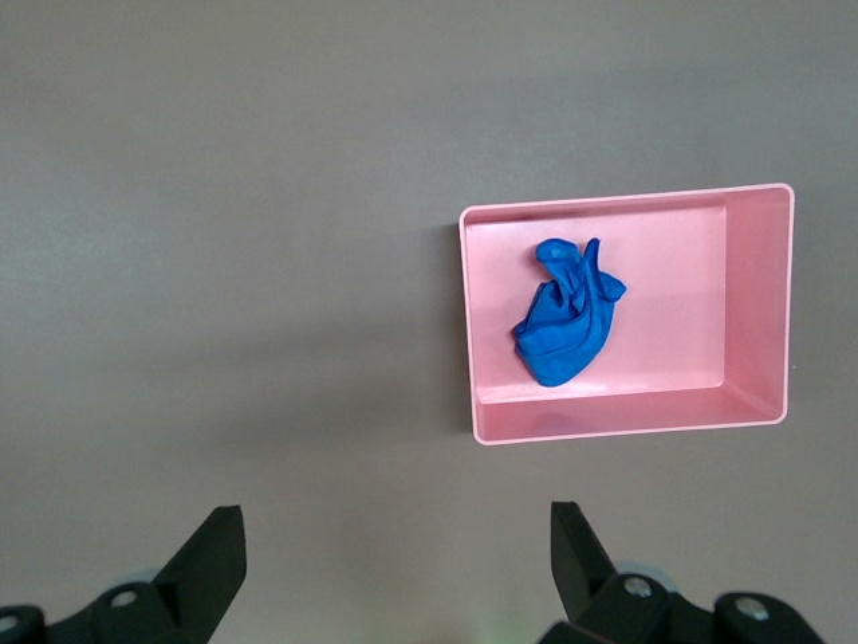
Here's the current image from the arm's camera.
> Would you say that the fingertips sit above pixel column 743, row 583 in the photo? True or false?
True
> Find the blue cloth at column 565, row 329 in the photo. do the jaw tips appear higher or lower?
Lower
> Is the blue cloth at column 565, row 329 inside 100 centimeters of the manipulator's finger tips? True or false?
True
